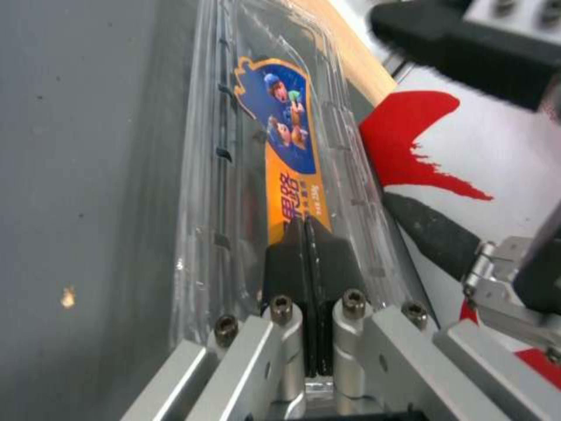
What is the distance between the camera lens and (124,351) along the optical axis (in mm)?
95

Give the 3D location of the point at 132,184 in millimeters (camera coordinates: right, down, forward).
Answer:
(-63, -9, 122)

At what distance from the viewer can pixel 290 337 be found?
0.298 ft

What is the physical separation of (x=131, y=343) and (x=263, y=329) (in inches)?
1.92

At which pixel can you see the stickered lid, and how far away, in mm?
(290, 176), 155 mm

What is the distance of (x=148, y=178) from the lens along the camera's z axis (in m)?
0.128

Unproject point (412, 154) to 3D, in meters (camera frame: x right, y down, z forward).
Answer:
(0.135, -0.046, 0.289)

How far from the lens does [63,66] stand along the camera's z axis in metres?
0.123

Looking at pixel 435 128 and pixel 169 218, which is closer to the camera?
pixel 169 218

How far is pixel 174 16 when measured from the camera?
194 mm

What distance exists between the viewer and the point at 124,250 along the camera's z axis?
0.108 meters

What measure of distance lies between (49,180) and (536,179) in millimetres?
299

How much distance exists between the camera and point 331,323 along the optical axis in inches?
3.93

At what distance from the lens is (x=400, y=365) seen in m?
0.074

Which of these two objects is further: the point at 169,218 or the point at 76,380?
the point at 169,218

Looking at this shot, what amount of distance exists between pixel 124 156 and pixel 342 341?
107 mm

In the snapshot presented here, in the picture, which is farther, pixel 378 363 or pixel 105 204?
pixel 105 204

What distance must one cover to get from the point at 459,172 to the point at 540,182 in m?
0.056
